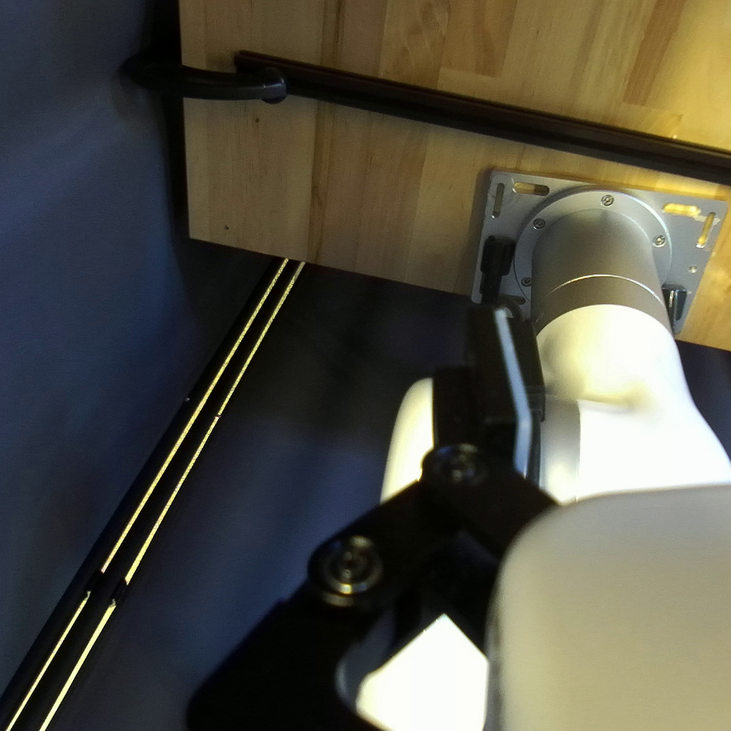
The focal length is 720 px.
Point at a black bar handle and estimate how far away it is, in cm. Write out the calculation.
Position in the image: (158, 74)
Opposite edges: (122, 69), (286, 89)
Apparent size = sqrt((286 - 122)^2 + (89 - 69)^2) = 165 px
Real size ≈ 11.9 cm
Distance from the camera = focal length * real size / apparent size = 720 * 11.9 / 165 = 51.9 cm
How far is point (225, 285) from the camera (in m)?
0.834
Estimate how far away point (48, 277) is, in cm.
48.1
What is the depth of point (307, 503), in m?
0.761
